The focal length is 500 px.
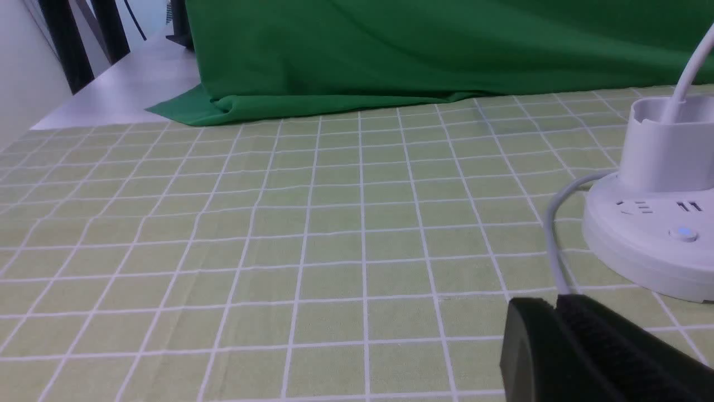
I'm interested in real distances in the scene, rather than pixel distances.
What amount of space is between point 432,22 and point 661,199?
330 millimetres

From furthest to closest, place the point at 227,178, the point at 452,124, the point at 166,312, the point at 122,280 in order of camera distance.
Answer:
the point at 452,124 → the point at 227,178 → the point at 122,280 → the point at 166,312

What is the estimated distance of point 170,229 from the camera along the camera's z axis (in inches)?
17.08

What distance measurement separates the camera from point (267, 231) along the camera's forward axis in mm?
420

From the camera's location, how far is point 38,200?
0.496 meters

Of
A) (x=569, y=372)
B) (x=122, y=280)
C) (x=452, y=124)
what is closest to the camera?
(x=569, y=372)

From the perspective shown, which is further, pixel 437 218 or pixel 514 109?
pixel 514 109

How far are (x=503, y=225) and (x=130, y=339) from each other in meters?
0.283

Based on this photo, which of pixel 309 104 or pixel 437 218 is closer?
pixel 437 218

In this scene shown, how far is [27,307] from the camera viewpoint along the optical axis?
1.189 ft

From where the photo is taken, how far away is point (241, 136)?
0.587 meters

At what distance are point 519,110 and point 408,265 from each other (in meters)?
0.304

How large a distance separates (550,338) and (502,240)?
298 millimetres

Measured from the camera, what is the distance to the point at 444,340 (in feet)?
1.009

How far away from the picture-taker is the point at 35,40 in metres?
2.093

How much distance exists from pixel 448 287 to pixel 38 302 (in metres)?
0.294

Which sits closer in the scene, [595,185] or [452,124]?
[595,185]

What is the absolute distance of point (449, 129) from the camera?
1.827 ft

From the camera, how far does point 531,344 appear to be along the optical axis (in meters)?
0.097

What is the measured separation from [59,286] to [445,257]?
0.290 m

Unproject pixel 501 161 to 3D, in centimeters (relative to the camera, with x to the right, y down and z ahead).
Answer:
(13.8, -4.4, 48.9)

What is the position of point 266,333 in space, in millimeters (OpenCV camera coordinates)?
(-59, 81, 324)

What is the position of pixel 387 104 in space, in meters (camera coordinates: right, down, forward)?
(0.035, -0.127, 0.623)
